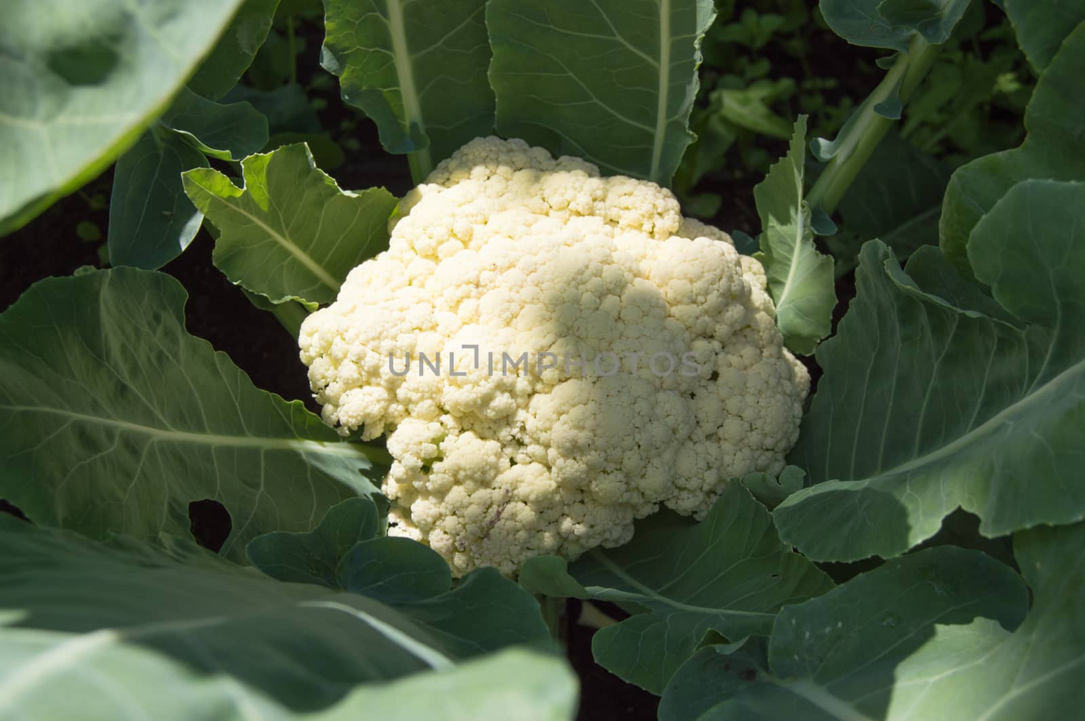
- 3D dist the green leaf @ [687, 595] to the plant stem @ [871, 126]: 196 mm
- range to the plant stem @ [871, 126]: 537 mm
- the plant stem @ [871, 126] width across: 14 mm
- the cauliflower @ [550, 359]_width: 187 mm
